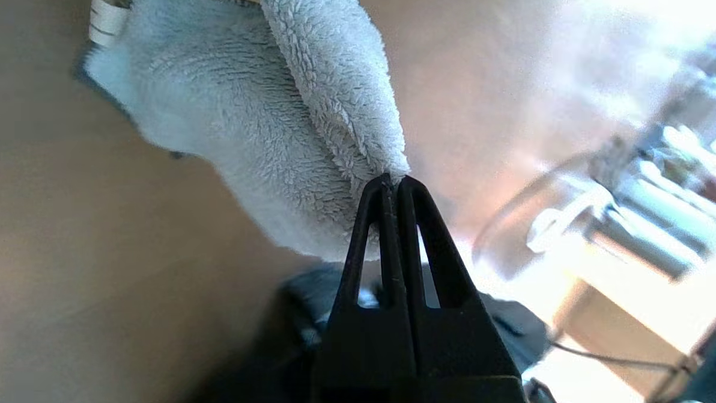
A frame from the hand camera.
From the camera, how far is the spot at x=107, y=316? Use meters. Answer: 0.323 m
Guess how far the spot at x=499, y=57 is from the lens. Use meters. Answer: 0.485 m
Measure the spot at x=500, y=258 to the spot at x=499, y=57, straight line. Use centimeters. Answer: 57.7 cm
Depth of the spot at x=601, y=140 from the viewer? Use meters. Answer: 0.920 m
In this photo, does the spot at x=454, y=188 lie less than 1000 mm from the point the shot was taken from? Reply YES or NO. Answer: YES
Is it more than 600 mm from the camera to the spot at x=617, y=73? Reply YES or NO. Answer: YES
